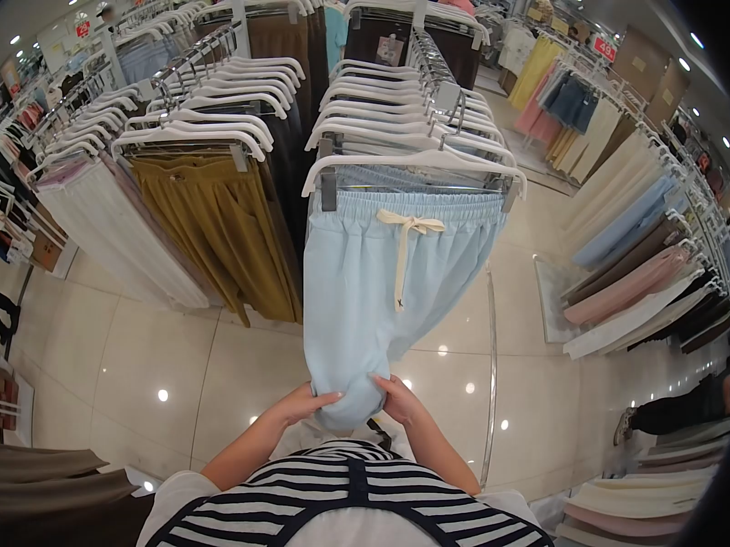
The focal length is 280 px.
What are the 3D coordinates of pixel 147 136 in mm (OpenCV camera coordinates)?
(-378, -250, 341)

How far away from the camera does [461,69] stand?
1.800 ft

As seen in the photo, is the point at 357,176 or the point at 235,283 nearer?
the point at 357,176

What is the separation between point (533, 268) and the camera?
170.5 centimetres

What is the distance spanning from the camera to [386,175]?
0.453 meters

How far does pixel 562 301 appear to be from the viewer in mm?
1624

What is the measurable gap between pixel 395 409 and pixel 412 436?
6.3 centimetres

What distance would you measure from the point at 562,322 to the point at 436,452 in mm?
1673

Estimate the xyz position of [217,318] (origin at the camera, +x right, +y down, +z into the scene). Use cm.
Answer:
(-79.2, 24.6, 135.0)

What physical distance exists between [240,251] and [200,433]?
44.22 inches

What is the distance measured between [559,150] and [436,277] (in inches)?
93.53

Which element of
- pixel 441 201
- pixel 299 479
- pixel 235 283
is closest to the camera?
pixel 299 479

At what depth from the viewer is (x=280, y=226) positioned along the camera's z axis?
0.618 meters

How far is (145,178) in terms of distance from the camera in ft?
1.423

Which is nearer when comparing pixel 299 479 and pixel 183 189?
pixel 299 479

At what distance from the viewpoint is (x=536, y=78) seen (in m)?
1.578

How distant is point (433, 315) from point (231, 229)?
0.552 meters

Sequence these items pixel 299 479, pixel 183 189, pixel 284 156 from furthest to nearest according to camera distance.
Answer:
pixel 284 156
pixel 183 189
pixel 299 479

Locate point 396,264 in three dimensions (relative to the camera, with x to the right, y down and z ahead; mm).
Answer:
(49, -13, 439)

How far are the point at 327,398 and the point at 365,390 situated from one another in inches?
2.71

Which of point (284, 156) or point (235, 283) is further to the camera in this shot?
point (235, 283)

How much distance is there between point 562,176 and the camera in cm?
216.4

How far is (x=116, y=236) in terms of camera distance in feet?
2.085
